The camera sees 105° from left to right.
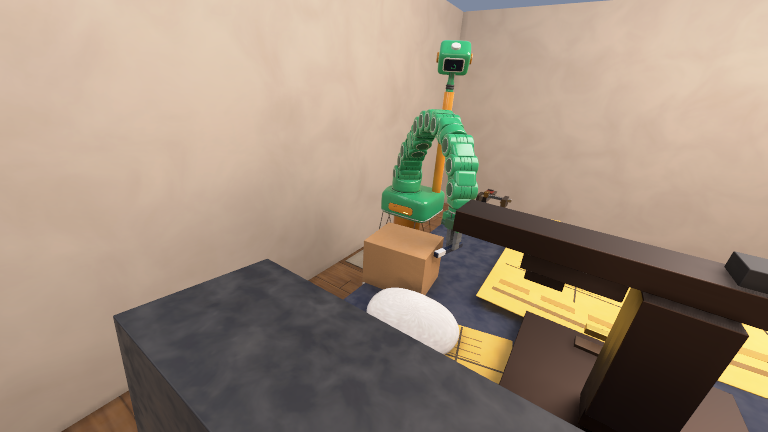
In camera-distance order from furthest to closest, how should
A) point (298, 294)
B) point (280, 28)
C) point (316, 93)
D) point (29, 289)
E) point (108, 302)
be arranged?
point (316, 93)
point (280, 28)
point (108, 302)
point (29, 289)
point (298, 294)

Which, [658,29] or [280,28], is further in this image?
[658,29]

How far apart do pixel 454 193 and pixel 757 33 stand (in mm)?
3187

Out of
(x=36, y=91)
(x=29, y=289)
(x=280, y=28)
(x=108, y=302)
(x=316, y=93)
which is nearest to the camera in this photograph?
(x=36, y=91)

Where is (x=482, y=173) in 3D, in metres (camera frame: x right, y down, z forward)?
(1.233, -0.532, 3.744)

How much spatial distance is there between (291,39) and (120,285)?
1.480m

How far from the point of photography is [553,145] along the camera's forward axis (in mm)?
3229

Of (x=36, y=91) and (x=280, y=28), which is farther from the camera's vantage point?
(x=280, y=28)

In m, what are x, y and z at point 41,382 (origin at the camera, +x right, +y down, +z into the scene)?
(-1.336, 0.650, 1.167)

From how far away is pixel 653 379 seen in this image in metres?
0.504

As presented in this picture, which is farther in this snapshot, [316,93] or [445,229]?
[316,93]

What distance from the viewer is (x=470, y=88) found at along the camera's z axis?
3.528 meters

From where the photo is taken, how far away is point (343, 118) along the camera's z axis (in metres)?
2.186

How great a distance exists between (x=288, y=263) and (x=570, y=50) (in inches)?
128.43

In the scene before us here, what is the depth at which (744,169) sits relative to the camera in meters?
2.511

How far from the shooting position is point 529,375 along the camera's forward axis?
2.451ft

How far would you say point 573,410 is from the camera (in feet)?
2.199

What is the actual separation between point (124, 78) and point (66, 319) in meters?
0.969

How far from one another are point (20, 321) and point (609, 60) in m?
4.218

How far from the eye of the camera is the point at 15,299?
3.445ft

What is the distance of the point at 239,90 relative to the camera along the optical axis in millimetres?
1506

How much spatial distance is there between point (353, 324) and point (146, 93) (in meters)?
1.345

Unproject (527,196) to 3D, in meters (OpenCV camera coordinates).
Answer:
(1.693, -0.230, 3.529)
